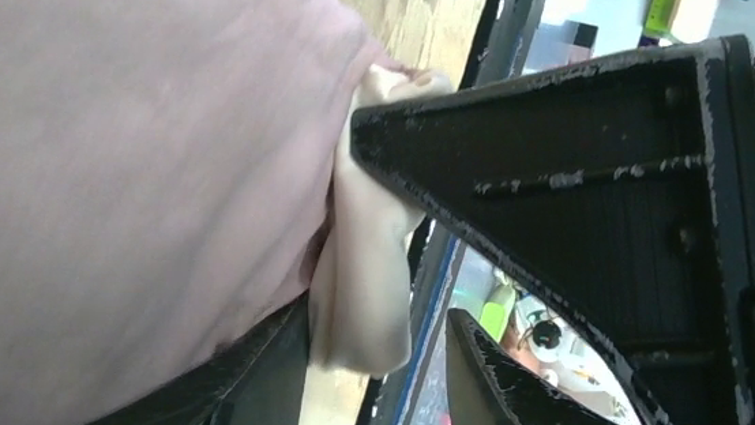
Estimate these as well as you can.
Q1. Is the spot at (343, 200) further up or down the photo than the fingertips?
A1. Up.

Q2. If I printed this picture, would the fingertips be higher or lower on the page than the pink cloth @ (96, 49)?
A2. Lower.

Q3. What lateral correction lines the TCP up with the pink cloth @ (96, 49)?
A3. Left: 1.2 inches.

